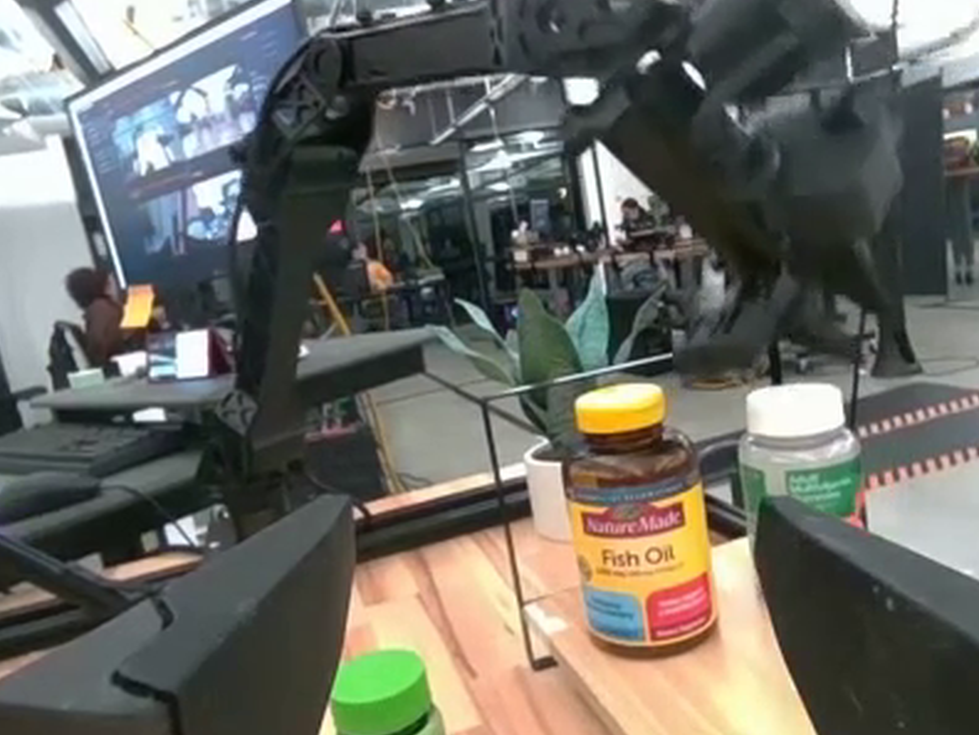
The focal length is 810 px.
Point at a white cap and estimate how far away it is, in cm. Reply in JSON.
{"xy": [794, 409], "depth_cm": 44.2}
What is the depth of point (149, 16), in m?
3.88
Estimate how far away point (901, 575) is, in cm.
8.0
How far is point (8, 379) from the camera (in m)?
4.42
